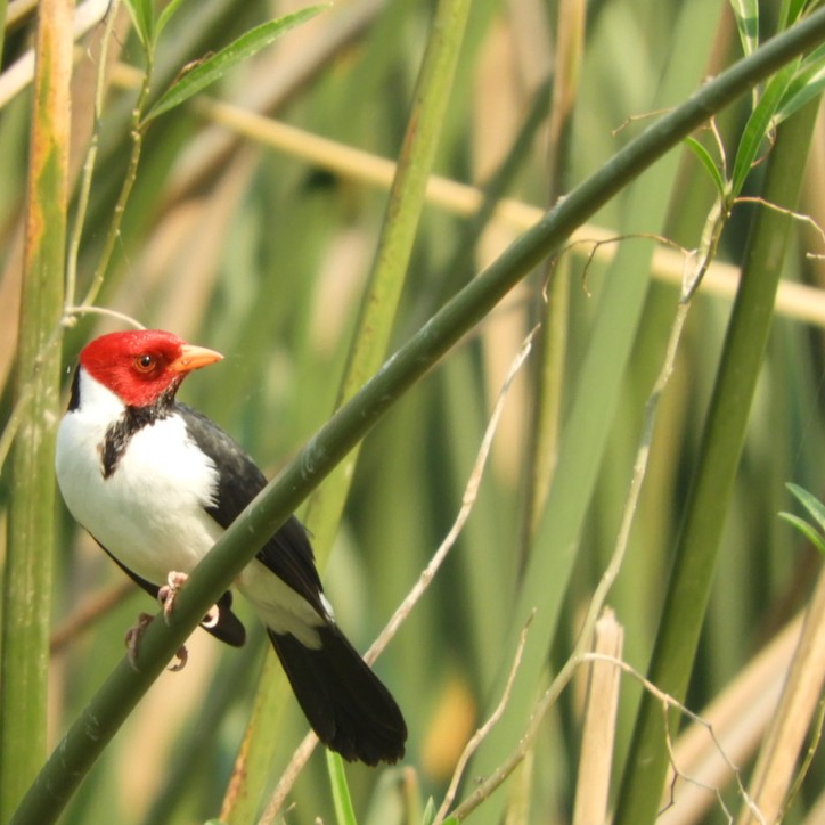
Input: Teleop here, how wide is the bird so I can set the jaws (millimetres)?
Output: 62
Input: Quick check: how far is the bamboo-like stalk at (529, 217) from the bird at (187, 511) (millimetres)?
Output: 241
Input: Is the bamboo-like stalk at (529, 217) nearer the camera than the bird, or is it the reverse?
Output: bird
